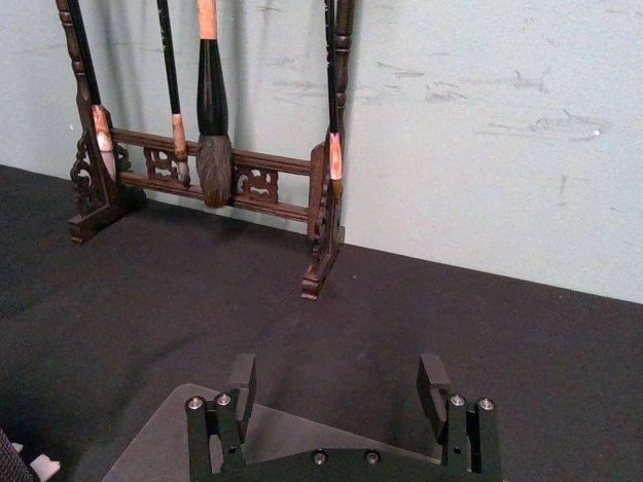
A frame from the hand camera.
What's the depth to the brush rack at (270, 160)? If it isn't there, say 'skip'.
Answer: 353 millimeters
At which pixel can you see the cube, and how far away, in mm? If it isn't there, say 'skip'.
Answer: skip
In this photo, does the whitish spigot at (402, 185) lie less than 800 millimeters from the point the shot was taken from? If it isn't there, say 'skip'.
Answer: skip
